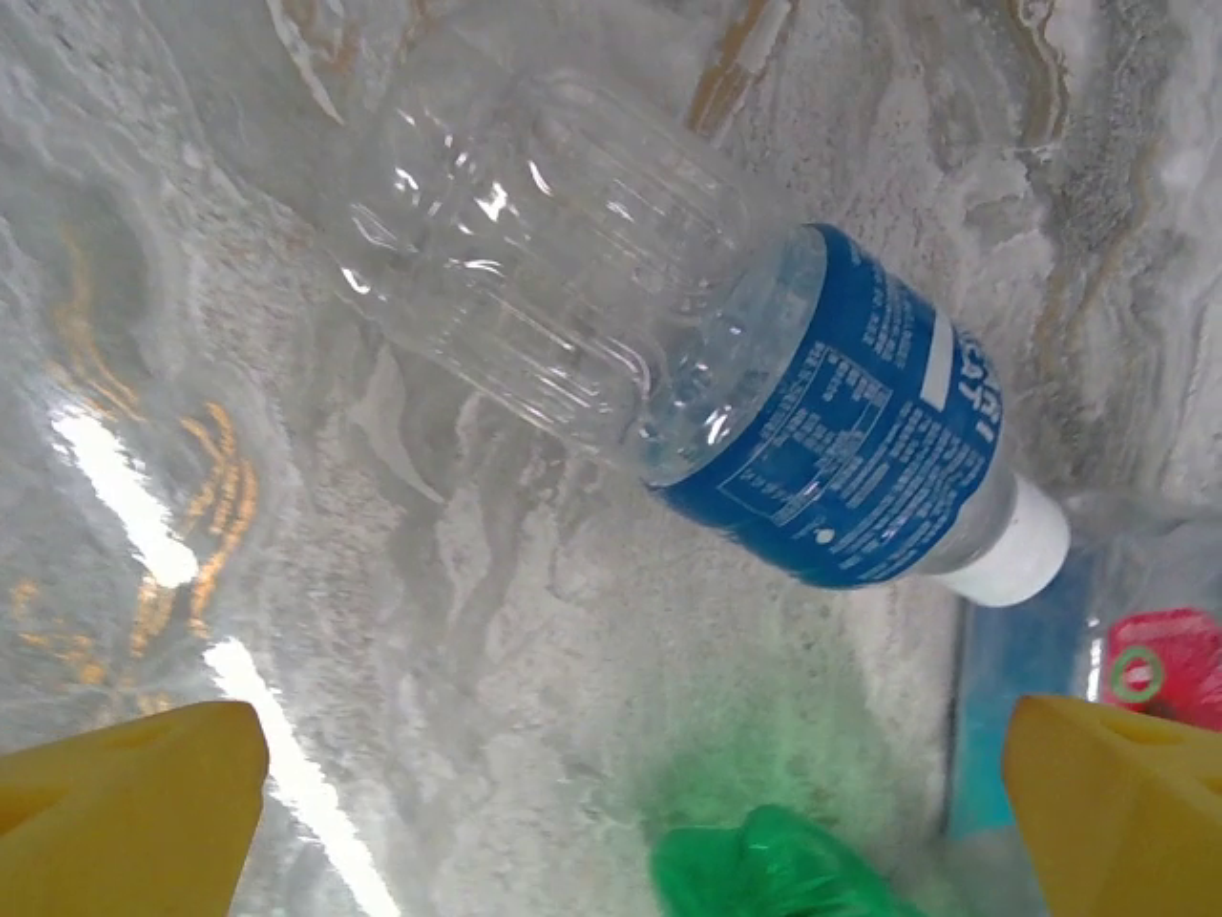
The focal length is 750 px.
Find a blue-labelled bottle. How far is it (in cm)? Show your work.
Position in the image: (531, 230)
Edge pixels: (379, 113), (1039, 588)
Span in pixels = sqrt((1039 - 379)^2 + (588 - 113)^2) = 813 px
Actual span: about 17.8 cm
Distance = focal length * actual span / span in pixels = 750 * 17.8 / 813 = 16.4 cm
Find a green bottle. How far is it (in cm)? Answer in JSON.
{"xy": [770, 868], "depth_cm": 16.2}
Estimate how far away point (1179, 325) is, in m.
0.219
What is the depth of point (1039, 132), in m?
0.199
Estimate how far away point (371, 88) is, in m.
0.159
